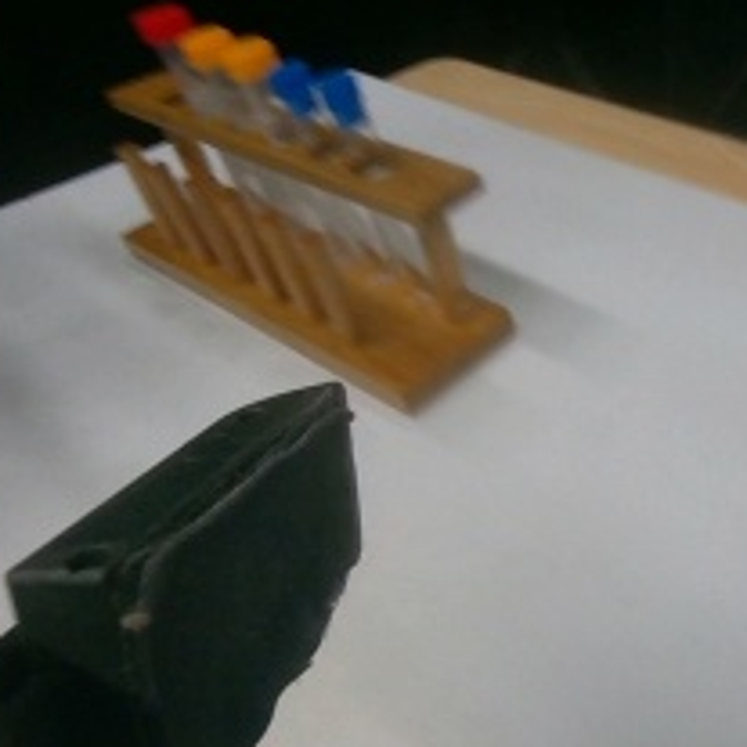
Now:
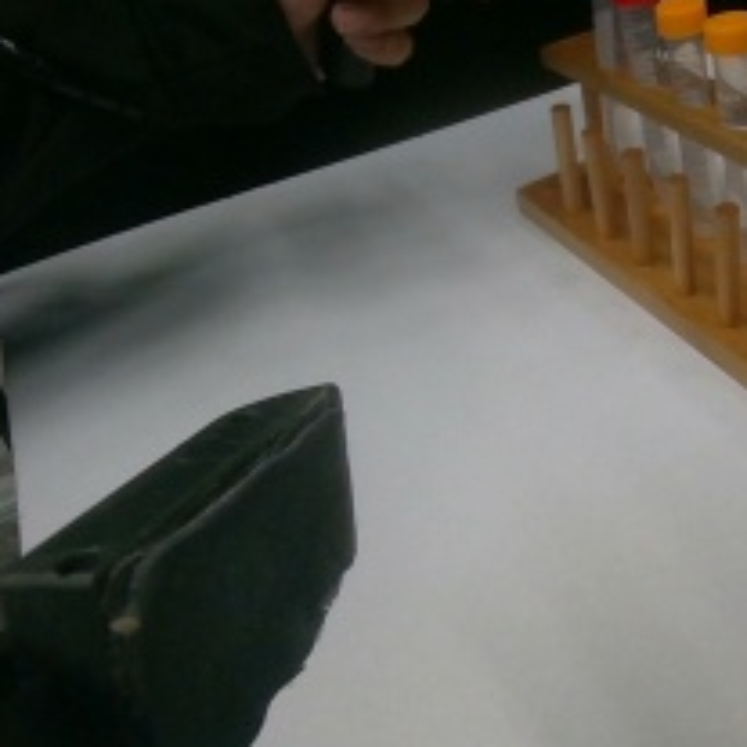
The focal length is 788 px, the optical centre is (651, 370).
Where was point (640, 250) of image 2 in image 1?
[233, 271]
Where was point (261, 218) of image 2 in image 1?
out of view
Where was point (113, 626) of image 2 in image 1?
on the gripper
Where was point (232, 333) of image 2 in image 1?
out of view
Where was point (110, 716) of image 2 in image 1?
on the gripper
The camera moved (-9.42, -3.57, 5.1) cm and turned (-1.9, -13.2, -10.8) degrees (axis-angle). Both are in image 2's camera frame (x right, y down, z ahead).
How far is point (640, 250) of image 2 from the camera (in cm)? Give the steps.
Match in image 1: (233, 271)
Lens distortion: small
Corrected for the turn = (233, 271) rotated by (1.9, 13.2, 10.8) degrees = (466, 199)
Shift in x = 466 − 640 = -174 px
Pixels from centre = 466 − 651 = -185 px
Depth = (focal length × move right − pixels from centre × move ahead) ÷ shift = (788 × (-9.42) − (-185) × 5.1) ÷ (-174) = (-7422.96 − (-943.5)) ÷ (-174) = -6479.46 ÷ (-174) = 37.2 cm
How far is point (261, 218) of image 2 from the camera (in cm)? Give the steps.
Match in image 1: out of view, so can't triangulate
Depth ≈ 46.4 cm
